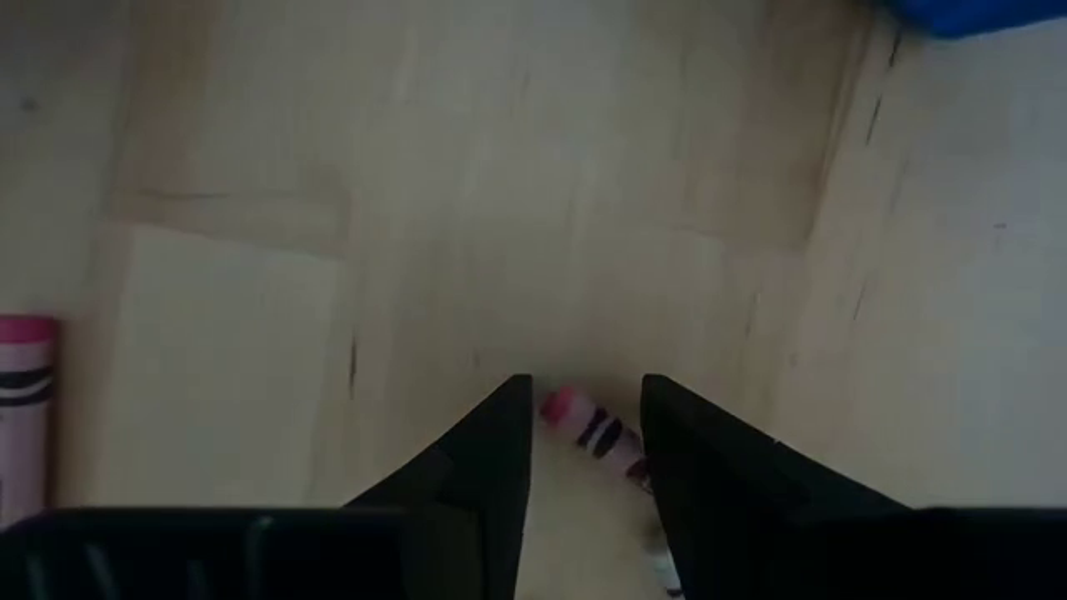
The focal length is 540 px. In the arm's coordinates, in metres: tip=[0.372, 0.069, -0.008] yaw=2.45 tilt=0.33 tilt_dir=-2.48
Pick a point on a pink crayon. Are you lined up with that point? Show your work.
Pink crayon: at (572, 415)
Where the gripper would land: (592, 395)
Offset right in the image ≈ -0.005 m
Offset up in the image ≈ -0.004 m
Image right, in the arm's axes = (cos(yaw), sin(yaw)) = (cos(2.45), sin(2.45)) = (-0.770, 0.638)
Image up, in the arm's axes = (-sin(yaw), cos(yaw)) = (-0.638, -0.770)
Move = offset right * image right + offset up * image up = -0.005 * (-0.770, 0.638) + (-0.004) * (-0.638, -0.770) = (0.006, 0.000) m
New position = tip + move = (0.372, 0.069) + (0.006, 0.000) = (0.378, 0.069) m
Length of the move = sqrt(0.006^2 + 0.000^2) = 0.006 m
Lined up (within 0.02 m)? 0.006 < 0.02, so yes
